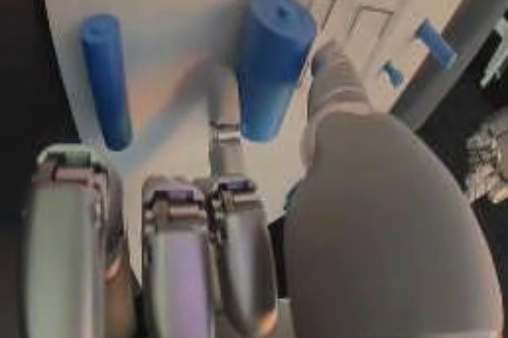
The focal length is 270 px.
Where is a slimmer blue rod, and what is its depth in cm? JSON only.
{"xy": [103, 79], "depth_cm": 8.4}
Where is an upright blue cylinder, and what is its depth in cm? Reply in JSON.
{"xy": [274, 59], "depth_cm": 11.3}
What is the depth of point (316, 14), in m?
0.134
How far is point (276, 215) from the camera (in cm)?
39.4
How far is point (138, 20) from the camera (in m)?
0.094
